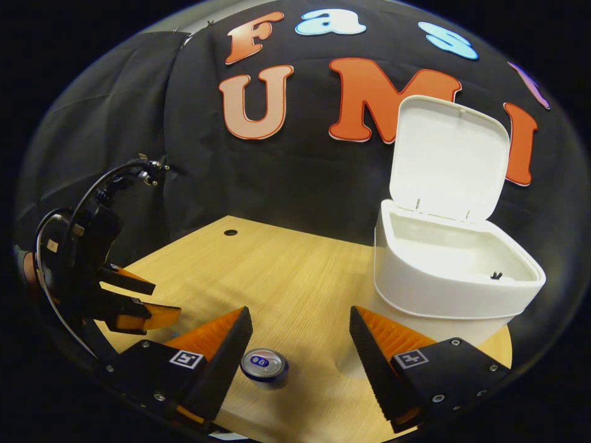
Q1. What's the camera depth reading for the spot at <454, 283>, in millimeters?
A1. Close to 100 mm.

Q2. I want to know how far the spot at <208, 320> is from the camera. Give it in millimeters.
A2. Roughly 340 mm.

Q3. Please tell me the depth of the spot at <451, 293> as seen from the camera. Give it in millimeters.
A3. Roughly 102 mm.

